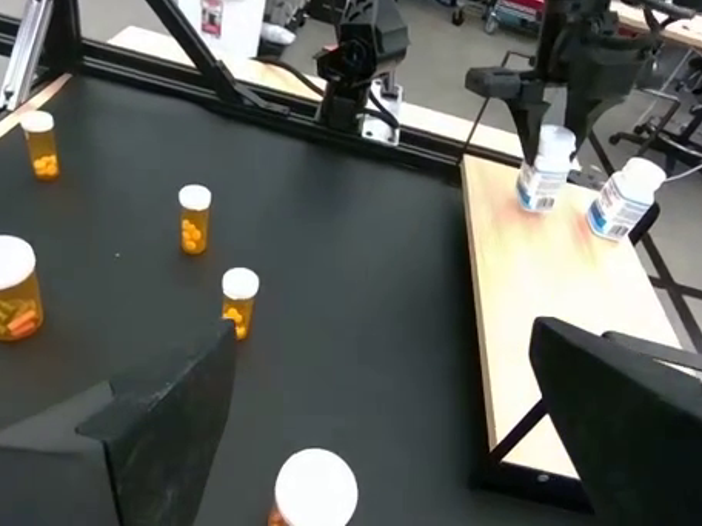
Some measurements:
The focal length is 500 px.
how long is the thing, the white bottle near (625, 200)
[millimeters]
90
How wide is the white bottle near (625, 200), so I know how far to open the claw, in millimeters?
49
